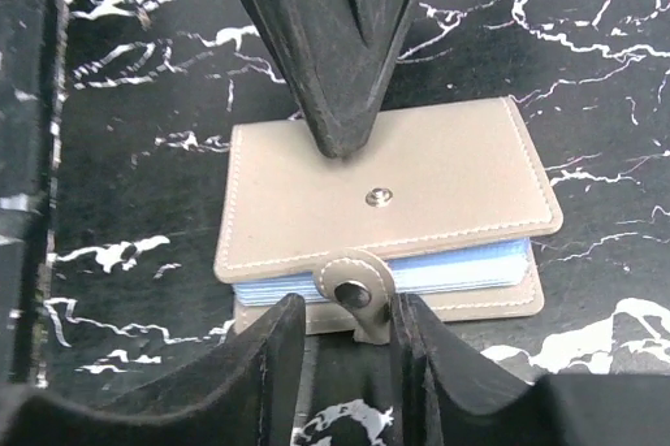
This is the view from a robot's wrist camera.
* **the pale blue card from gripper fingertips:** 4.9 cm
